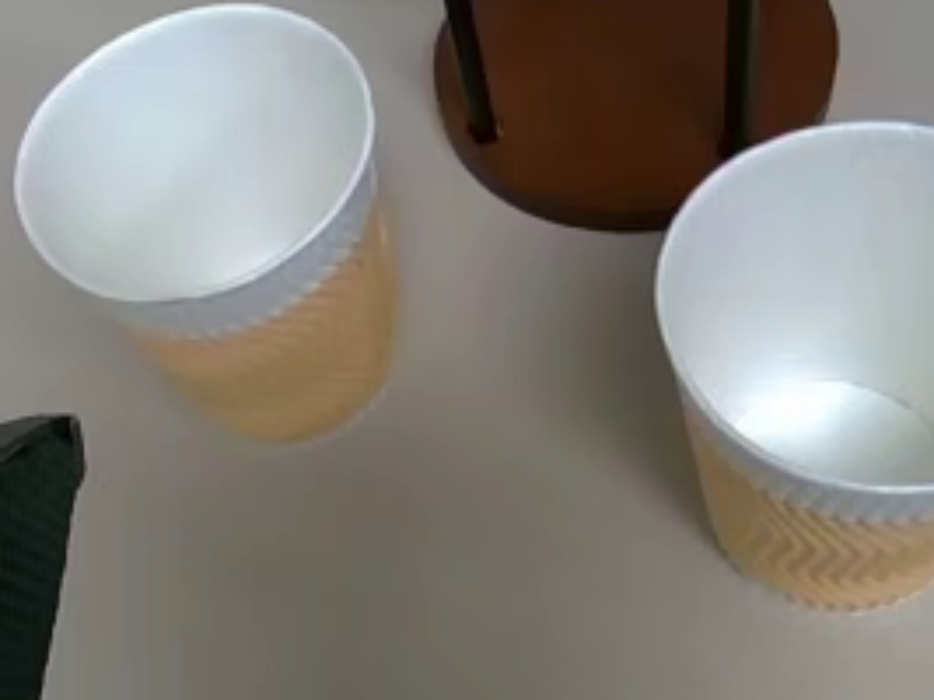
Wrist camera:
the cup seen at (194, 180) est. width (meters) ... 0.090
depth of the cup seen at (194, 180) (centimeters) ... 30.3
